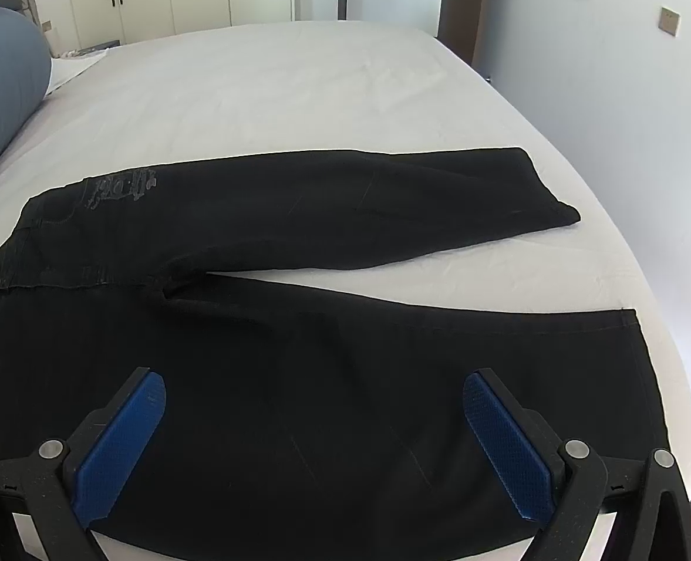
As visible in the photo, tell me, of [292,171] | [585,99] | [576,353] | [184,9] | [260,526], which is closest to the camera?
[260,526]

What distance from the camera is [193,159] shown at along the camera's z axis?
0.484m

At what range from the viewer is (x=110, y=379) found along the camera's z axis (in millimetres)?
263

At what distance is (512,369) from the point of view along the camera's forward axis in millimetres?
286

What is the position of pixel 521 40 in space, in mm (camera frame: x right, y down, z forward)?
(916, -1183, 1377)

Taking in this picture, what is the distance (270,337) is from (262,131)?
0.381 m

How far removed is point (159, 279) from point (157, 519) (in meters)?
0.225

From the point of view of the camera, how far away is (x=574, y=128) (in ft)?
4.034

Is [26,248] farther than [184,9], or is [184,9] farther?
[184,9]

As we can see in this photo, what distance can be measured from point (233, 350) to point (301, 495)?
0.131 metres

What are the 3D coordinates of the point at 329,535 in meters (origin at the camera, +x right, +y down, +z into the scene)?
(-0.008, 0.174, 0.203)

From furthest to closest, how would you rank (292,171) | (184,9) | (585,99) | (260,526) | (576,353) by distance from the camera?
1. (184,9)
2. (585,99)
3. (292,171)
4. (576,353)
5. (260,526)

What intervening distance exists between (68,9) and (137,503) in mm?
2921

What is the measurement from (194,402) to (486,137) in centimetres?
55.9

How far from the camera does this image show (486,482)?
0.746 ft

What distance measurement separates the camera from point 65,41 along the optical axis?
60.07 inches

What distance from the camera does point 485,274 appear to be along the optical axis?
35.0 cm

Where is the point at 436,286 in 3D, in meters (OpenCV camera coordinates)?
(0.086, 0.006, 0.338)

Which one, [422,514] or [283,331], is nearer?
[422,514]

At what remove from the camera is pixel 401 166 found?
45.4 centimetres

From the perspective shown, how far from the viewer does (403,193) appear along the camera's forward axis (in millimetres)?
423

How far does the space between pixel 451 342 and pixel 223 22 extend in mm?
2425
